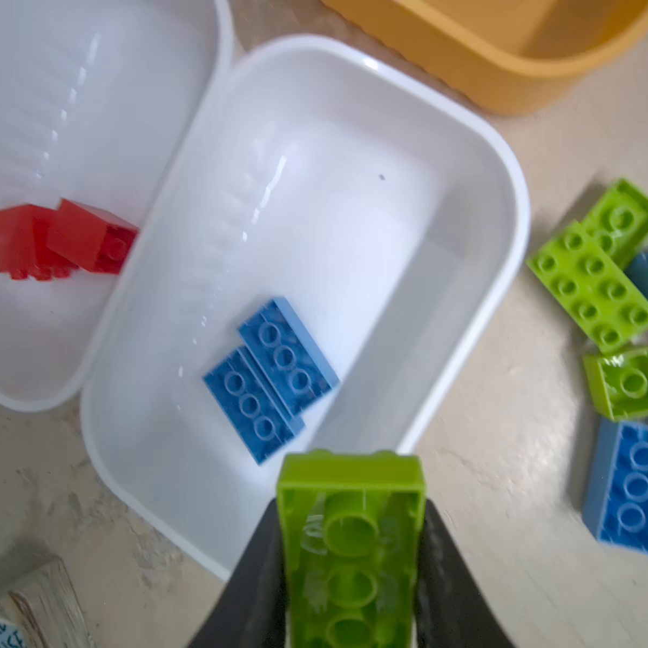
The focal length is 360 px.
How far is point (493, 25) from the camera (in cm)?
21.4
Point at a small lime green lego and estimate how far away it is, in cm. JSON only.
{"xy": [351, 500], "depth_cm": 7.6}
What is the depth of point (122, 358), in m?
0.21
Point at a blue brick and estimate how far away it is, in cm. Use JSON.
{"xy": [635, 468], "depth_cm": 19.7}
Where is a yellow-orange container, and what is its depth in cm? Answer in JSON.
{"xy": [455, 30], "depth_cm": 15.6}
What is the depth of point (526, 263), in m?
0.20
